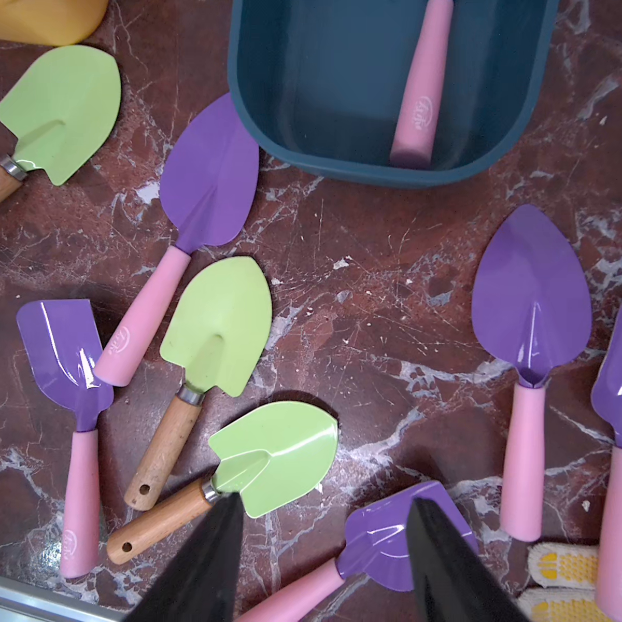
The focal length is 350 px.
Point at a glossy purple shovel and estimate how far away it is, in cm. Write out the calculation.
Position in the image: (56, 325)
Opposite edges: (55, 300), (98, 552)
Span in pixels = sqrt((98 - 55)**2 + (552 - 300)**2) = 256 px
Actual span ~ 19.0 cm
Distance from the camera = focal length * actual span / span in pixels = 350 * 19.0 / 256 = 26.0 cm
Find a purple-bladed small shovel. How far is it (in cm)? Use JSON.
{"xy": [373, 553], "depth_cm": 26.9}
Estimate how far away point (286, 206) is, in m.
0.261
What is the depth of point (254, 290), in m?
0.265
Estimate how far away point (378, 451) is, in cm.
26.9
